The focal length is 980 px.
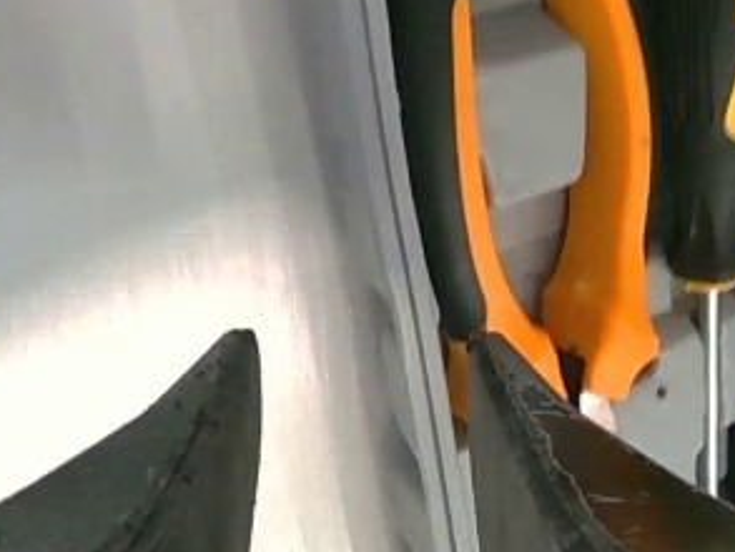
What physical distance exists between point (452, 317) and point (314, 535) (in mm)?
60

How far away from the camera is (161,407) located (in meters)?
0.112

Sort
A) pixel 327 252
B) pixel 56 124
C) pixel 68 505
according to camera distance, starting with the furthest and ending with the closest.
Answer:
pixel 327 252, pixel 56 124, pixel 68 505

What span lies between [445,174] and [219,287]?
1.86 inches

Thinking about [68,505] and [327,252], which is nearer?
[68,505]

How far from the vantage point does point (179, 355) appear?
0.602ft

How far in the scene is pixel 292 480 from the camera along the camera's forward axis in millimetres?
202

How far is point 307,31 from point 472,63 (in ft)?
0.101

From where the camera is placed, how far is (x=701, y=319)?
220mm

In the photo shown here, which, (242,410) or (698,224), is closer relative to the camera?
(242,410)

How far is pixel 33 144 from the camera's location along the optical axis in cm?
16.0

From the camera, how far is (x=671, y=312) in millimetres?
216

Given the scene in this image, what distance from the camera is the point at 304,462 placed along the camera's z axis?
0.202m

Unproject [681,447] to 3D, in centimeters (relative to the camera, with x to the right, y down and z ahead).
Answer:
(7.3, 4.0, 22.9)

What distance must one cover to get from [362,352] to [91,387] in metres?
0.054

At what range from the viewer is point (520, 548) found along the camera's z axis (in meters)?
0.095

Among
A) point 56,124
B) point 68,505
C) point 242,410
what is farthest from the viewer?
point 56,124

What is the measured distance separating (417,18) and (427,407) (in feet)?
0.243

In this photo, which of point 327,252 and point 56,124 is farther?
point 327,252

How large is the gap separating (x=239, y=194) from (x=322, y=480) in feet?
0.212

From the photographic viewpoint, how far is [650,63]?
0.189 meters

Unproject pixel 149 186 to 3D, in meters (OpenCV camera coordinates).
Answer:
(-0.038, -0.016, 0.171)

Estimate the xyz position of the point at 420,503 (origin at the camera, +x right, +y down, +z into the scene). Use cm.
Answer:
(1.1, 4.7, 20.3)
